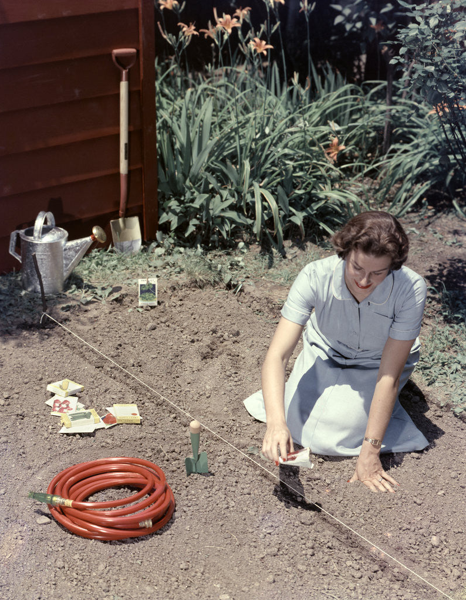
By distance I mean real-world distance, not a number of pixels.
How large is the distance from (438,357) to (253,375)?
111 cm

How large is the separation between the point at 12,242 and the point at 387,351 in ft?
8.49

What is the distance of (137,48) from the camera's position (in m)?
4.55

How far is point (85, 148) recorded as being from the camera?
15.0 feet

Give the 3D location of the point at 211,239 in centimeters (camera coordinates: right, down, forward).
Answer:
(-16, -46, 497)

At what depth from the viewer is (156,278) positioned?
178 inches

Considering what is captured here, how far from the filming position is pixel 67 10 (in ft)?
13.5

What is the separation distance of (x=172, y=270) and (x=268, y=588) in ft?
8.69

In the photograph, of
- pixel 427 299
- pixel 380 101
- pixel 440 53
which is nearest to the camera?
pixel 440 53

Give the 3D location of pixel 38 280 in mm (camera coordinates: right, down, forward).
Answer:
(-1266, -130, 4253)

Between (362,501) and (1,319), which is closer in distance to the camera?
(362,501)

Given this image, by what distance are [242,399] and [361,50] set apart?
4.16 m

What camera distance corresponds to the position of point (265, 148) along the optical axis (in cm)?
506

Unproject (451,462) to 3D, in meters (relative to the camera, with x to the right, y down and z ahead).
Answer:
(1.07, 0.80, 3.21)

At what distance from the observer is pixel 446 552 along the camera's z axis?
2.73 m

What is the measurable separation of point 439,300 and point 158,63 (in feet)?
13.4

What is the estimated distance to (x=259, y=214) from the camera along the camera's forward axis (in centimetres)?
479

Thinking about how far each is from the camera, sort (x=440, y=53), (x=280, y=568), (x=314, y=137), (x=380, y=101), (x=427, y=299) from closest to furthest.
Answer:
(x=280, y=568)
(x=440, y=53)
(x=427, y=299)
(x=314, y=137)
(x=380, y=101)

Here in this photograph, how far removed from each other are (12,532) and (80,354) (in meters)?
1.36

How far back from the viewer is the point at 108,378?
370 centimetres

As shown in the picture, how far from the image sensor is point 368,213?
9.04 ft

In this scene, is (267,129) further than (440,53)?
Yes

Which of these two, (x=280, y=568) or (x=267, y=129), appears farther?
(x=267, y=129)
